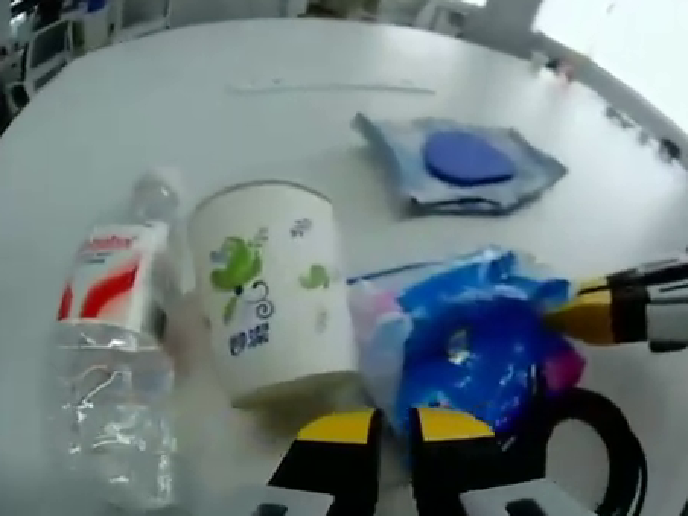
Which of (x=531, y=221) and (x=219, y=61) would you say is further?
(x=219, y=61)

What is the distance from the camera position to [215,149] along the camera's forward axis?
0.254 metres

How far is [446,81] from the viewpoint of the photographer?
0.482 metres

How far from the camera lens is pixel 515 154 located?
0.304 m

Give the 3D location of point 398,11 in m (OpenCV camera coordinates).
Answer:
(0.394, -2.202, 2.240)

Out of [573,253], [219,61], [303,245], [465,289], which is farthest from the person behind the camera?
[219,61]

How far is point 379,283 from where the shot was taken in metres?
0.182

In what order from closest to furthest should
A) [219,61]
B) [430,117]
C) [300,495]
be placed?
[300,495] < [430,117] < [219,61]

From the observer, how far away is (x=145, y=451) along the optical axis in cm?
9.9

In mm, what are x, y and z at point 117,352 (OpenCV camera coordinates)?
(-84, 32, 93)

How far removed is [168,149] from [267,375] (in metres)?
0.244

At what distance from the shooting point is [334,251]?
134mm

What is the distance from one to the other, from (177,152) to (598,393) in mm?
372

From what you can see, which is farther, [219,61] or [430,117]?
[219,61]

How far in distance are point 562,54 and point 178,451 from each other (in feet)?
9.416

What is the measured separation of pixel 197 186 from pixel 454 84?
1.532 feet

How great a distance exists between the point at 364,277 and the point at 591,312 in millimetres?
132

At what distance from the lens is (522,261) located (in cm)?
19.6

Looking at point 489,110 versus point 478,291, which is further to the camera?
point 489,110

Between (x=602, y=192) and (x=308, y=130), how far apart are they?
0.394 m

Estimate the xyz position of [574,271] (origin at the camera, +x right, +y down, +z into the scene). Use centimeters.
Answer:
(19.2, 1.0, 22.2)

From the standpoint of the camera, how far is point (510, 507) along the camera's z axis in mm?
47

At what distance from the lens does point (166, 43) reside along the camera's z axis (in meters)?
0.509
